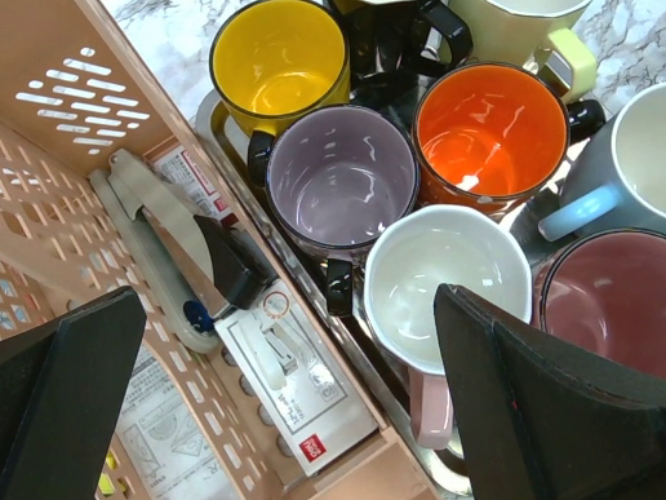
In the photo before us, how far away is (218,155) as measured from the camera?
1.252 ft

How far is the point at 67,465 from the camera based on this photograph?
10.3 cm

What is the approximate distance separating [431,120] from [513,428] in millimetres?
267

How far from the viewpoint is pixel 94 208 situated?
0.325 m

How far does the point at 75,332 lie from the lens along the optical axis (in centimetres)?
10.6

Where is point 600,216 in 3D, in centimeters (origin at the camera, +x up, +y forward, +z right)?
(1.9, 28.3, 14.8)

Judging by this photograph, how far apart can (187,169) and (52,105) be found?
0.107 meters

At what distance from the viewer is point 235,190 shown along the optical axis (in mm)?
374

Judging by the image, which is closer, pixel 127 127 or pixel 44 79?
pixel 44 79

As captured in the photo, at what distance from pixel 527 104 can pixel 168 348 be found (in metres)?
0.261

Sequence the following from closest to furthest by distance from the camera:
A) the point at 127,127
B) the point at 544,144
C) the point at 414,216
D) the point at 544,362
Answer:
1. the point at 544,362
2. the point at 414,216
3. the point at 544,144
4. the point at 127,127

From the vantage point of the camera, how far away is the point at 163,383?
33.6cm

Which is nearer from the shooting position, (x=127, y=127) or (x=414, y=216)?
(x=414, y=216)

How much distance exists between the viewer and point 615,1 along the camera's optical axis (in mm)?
404

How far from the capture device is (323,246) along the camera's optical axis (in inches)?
11.09

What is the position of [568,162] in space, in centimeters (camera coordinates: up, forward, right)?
(6.5, 37.6, 17.3)

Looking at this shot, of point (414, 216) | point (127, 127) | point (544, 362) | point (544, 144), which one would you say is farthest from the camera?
point (127, 127)

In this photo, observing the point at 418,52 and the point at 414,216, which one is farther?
the point at 418,52

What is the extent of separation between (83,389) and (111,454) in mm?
258

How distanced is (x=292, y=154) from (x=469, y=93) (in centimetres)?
11.9

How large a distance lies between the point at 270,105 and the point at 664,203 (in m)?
0.275

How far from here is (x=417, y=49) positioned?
33.9 centimetres

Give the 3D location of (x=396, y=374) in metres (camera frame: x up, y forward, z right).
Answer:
(-0.084, 0.348, 0.043)
